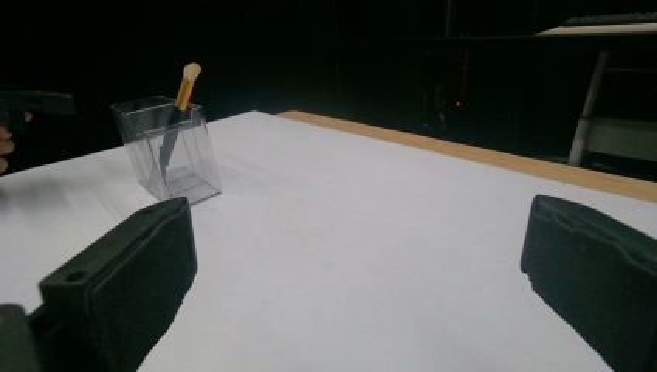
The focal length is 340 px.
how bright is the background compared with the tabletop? the background is very dark, while the tabletop is much brighter.
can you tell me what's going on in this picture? a gripper's two dark fingers are open over a white tabletop, with a clear plastic container holding a brush off to the left.
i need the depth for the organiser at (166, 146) About 33.6 cm from the camera.
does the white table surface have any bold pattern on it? no, it looks plain white with no bold pattern.
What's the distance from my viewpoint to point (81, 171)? About 48.3 cm from the camera.
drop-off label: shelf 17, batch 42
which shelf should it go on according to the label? shelf 17
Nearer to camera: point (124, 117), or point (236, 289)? That's point (236, 289).
